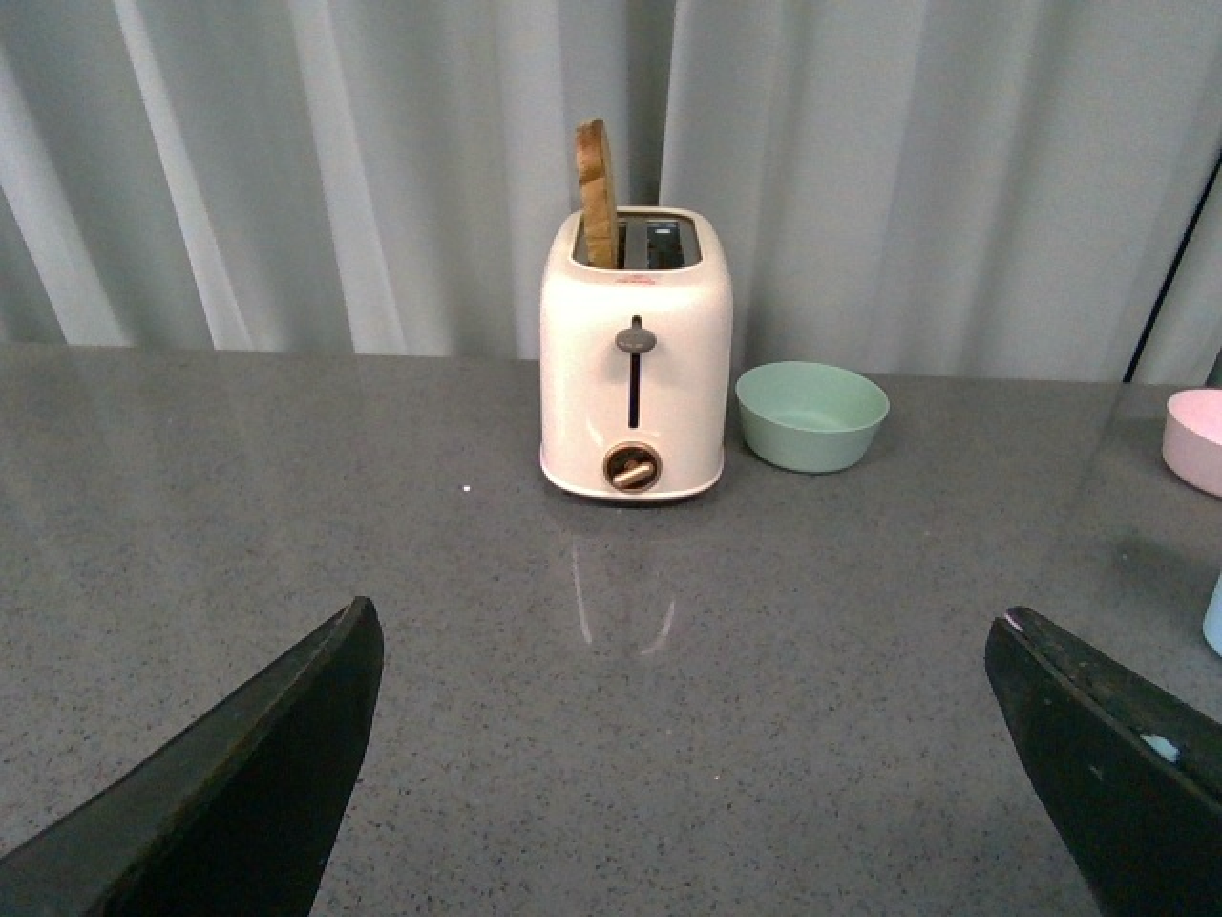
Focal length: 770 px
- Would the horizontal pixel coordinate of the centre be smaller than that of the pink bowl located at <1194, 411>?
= yes
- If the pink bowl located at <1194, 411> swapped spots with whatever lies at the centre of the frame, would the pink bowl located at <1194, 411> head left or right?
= left
